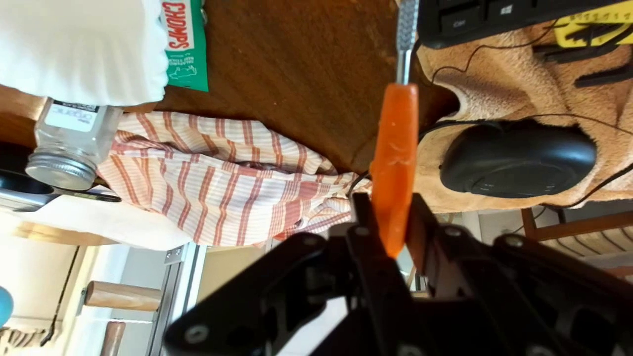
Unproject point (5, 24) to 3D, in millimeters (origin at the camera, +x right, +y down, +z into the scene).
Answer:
(-204, -100, 235)

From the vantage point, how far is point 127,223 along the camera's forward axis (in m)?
0.606

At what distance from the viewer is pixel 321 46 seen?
280 millimetres

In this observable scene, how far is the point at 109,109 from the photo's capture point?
0.290 metres

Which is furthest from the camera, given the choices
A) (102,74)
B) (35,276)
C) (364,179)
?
(35,276)

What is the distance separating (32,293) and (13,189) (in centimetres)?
272.4

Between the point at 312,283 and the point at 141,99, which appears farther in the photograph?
the point at 141,99

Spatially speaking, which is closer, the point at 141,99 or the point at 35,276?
the point at 141,99

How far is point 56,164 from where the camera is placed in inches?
10.19

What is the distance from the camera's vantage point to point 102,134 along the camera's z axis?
0.936 feet

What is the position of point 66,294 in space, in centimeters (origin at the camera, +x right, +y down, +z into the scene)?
(-187.4, 85.4, 269.0)

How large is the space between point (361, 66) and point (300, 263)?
0.738 ft

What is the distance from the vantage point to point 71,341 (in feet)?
8.425

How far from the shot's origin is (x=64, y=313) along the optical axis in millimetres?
2640

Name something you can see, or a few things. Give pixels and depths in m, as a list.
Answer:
- handle [395, 143]: 0.149 m

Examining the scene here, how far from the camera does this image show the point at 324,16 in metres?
0.254

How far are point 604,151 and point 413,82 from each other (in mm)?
203

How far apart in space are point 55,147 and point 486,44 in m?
0.310
